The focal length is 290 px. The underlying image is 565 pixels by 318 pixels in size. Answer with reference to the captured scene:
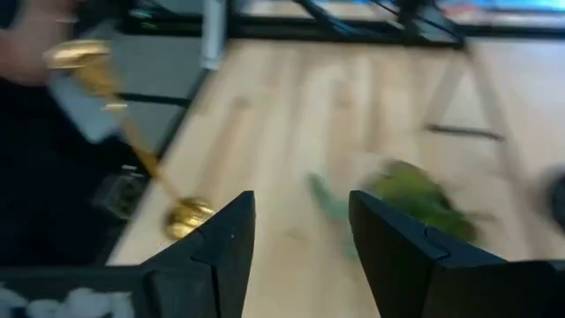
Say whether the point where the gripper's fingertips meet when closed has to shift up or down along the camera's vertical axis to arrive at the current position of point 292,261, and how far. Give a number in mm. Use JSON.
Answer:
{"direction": "down", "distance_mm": 100}

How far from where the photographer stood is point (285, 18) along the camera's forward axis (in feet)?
2.07

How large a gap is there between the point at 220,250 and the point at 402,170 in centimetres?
27.3

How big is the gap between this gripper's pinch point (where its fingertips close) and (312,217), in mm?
258

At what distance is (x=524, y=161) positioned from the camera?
38.8cm

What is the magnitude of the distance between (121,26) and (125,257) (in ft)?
1.85

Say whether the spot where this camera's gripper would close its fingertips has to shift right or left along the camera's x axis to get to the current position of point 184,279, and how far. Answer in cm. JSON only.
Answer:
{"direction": "left", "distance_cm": 2.5}

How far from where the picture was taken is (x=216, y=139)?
1.480ft

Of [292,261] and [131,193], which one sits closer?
[292,261]

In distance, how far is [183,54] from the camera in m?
0.61

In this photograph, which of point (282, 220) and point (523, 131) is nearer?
point (282, 220)

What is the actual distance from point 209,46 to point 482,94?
19.67 inches

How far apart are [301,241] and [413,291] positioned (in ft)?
0.93

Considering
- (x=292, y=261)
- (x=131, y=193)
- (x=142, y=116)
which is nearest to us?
(x=292, y=261)

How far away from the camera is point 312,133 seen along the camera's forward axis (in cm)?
44.5

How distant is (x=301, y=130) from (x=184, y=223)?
0.22 m

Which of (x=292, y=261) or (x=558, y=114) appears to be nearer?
(x=292, y=261)

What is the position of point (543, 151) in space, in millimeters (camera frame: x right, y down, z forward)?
(366, -10, 394)

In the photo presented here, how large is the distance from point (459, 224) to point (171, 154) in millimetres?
382

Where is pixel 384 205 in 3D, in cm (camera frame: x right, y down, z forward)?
(3.3, 1.5, 9.2)

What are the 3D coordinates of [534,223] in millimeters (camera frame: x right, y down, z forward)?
(300, 77, 334)

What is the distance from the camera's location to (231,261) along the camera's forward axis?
0.229 ft

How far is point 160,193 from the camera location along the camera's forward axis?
39.7cm

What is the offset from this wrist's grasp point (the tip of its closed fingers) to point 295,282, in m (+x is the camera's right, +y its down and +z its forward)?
(0.005, 0.118, 0.205)

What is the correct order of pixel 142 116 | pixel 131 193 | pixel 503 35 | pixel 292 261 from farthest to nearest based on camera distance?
pixel 503 35 > pixel 142 116 > pixel 131 193 > pixel 292 261

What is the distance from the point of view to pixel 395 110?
0.46 m

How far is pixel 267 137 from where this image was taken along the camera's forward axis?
1.465 ft
